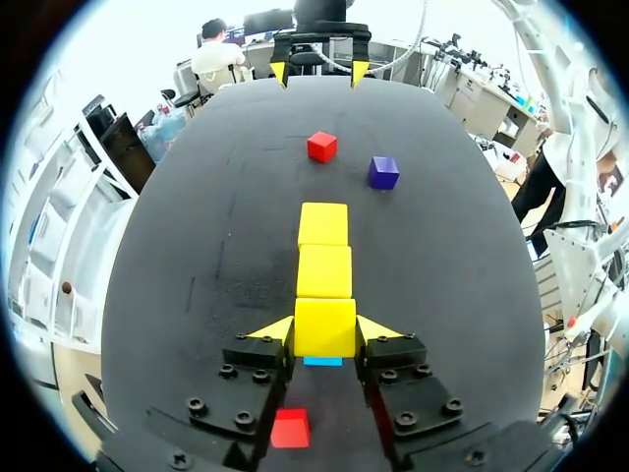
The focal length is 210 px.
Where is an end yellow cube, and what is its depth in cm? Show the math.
Location: (324, 220)
Edge pixels: (299, 226), (347, 226)
Size in pixels = 347 - 299 = 48 px
Physical size ≈ 3.0 cm
Depth = focal length · physical size / size in pixels = 210 · 3.0 / 48 = 13.1 cm
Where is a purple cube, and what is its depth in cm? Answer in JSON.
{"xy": [383, 169], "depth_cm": 23.8}
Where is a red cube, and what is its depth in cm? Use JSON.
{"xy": [321, 145], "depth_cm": 25.8}
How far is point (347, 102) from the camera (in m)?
0.384
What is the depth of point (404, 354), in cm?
6.9
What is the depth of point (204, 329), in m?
0.175
